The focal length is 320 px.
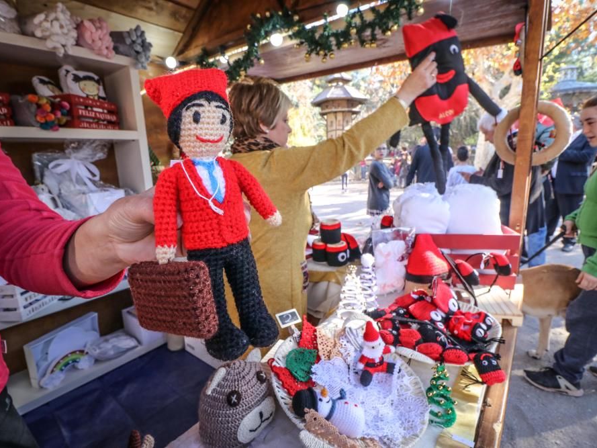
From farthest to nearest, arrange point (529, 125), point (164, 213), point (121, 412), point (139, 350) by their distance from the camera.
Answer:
1. point (139, 350)
2. point (121, 412)
3. point (529, 125)
4. point (164, 213)

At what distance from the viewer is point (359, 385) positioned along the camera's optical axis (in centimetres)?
66

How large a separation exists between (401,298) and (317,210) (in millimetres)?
4919

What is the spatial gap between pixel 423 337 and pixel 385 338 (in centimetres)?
9

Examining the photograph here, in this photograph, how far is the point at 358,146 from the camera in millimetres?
930

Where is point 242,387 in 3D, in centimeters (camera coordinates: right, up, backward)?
(-11, -32, -61)

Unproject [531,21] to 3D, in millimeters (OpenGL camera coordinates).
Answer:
(824, 717, -1110)

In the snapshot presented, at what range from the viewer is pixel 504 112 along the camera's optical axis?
1.22 meters

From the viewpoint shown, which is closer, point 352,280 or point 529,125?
point 352,280

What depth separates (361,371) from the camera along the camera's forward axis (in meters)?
0.67

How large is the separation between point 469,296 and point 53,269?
1165 millimetres

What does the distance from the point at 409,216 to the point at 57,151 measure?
1.68 meters

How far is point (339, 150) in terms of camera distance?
94cm

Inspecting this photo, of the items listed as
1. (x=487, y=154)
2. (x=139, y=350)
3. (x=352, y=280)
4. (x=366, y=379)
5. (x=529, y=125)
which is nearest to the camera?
(x=366, y=379)

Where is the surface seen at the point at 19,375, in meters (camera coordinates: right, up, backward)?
(-1.38, -0.75, -1.57)

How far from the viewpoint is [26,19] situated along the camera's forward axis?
4.11ft

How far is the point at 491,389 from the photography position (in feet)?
2.41

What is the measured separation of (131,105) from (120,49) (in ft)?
0.83

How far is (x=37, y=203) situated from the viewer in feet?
1.75

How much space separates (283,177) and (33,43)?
1.19m

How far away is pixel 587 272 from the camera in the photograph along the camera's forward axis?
49.7 inches

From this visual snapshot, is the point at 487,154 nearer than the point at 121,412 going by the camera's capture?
No

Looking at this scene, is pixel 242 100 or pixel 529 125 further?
pixel 529 125
